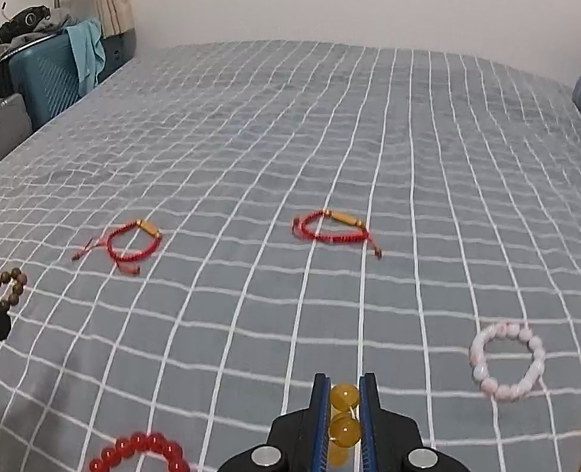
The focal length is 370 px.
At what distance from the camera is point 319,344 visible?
0.26 meters

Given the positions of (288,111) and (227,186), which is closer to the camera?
(227,186)

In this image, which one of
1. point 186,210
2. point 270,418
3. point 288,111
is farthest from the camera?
point 288,111

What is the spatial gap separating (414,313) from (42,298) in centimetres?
36.4

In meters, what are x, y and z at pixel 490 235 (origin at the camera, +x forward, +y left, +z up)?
(0.364, -0.220, 0.007)

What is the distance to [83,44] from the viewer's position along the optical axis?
0.93 m

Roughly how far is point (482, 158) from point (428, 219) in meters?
0.26

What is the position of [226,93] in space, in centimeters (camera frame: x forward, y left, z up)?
(83.4, 16.2, 34.6)

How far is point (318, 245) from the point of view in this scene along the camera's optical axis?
35.2cm

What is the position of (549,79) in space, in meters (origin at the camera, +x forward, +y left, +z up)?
(0.877, -0.777, 0.542)

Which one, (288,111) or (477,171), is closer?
(477,171)

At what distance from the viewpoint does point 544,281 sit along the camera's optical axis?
0.30 metres

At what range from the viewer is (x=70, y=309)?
304 millimetres

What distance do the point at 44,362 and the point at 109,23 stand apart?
46.89 inches

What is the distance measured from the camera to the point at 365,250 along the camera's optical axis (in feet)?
1.13

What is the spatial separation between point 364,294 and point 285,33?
3.441 feet

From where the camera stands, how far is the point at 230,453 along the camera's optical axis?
7.81 inches

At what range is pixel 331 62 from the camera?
3.044ft

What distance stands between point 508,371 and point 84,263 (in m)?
0.42

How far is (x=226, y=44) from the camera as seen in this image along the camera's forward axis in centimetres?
106.9

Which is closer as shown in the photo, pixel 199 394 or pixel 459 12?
pixel 199 394

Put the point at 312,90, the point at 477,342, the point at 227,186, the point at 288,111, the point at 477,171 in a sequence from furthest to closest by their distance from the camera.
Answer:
the point at 312,90, the point at 288,111, the point at 477,171, the point at 227,186, the point at 477,342

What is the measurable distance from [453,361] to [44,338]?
353mm
